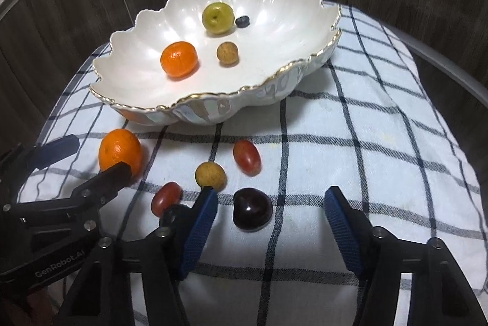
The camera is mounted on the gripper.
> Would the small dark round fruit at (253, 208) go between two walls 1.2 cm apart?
no
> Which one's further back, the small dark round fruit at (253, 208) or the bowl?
the bowl
